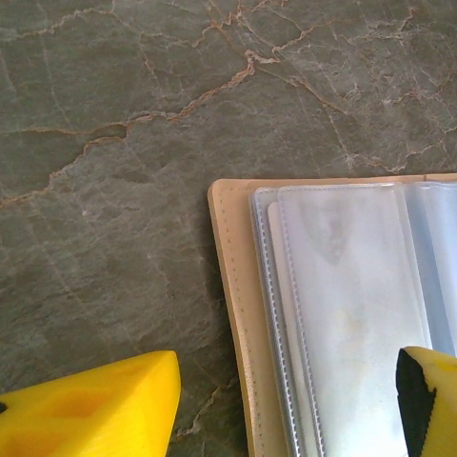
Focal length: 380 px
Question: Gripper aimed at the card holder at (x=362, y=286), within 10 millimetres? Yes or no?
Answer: no

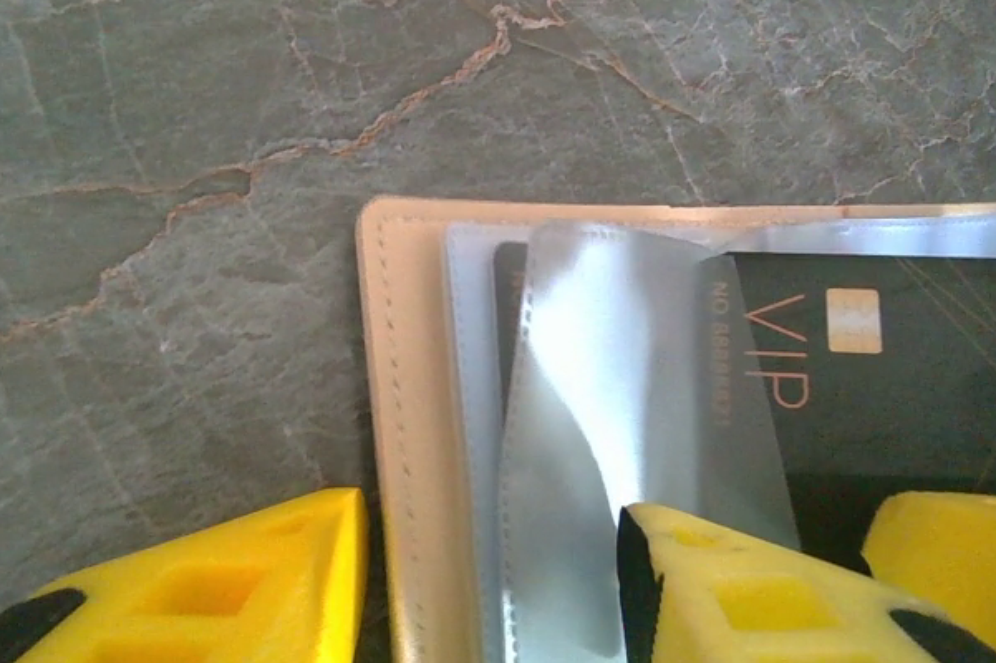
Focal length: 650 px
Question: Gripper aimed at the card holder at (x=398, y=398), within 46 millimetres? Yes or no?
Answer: yes

